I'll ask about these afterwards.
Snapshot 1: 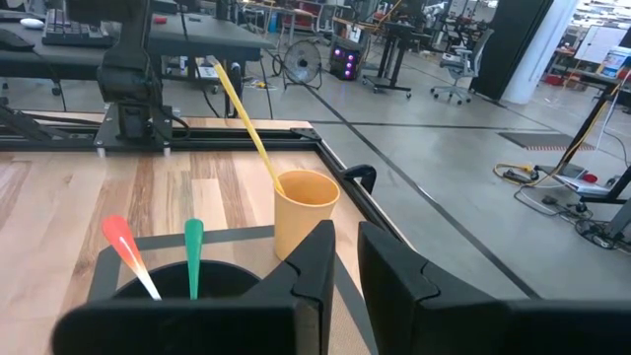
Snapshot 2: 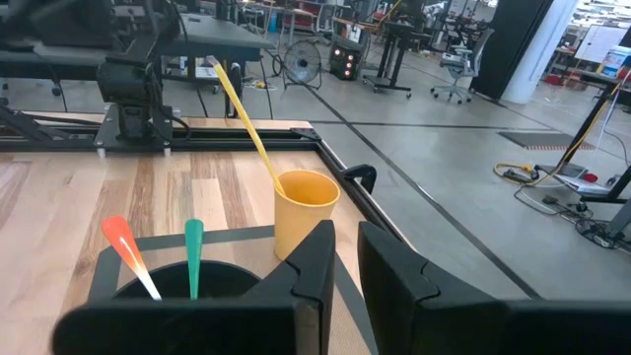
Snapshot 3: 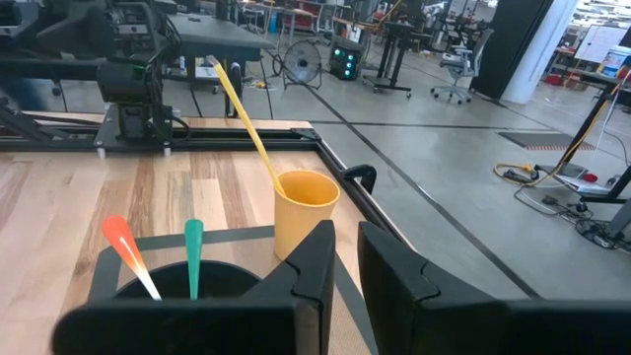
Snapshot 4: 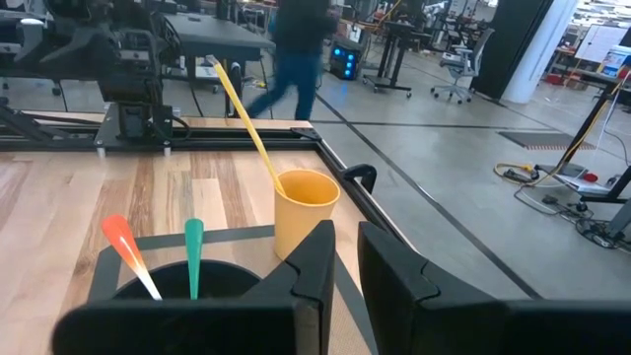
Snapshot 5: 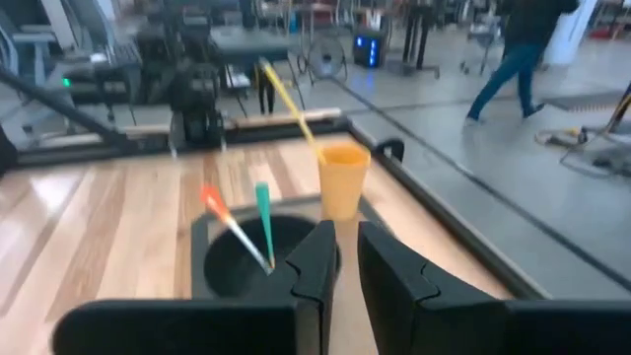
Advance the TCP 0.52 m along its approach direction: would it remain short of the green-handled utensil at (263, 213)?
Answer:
no
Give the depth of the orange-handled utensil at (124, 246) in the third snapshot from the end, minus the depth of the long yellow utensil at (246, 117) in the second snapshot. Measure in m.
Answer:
-0.047
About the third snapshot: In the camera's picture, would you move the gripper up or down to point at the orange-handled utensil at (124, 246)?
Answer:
down
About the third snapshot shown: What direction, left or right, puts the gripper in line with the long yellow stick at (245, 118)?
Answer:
left
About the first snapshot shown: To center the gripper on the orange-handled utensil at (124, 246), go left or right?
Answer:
left
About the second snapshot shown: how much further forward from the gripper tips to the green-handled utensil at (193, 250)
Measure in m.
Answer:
0.158
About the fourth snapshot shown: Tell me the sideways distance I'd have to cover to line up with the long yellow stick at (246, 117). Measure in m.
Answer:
0.079 left
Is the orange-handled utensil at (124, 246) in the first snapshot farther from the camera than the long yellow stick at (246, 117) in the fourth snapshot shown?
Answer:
no
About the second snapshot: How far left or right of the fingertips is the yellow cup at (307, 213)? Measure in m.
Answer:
0.021 left
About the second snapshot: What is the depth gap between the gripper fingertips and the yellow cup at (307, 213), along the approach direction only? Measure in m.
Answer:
0.226
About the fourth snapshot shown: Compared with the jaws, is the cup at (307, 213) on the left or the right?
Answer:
left
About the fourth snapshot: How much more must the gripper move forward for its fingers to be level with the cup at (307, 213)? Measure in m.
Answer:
0.227
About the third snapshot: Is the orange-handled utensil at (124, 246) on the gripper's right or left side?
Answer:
left
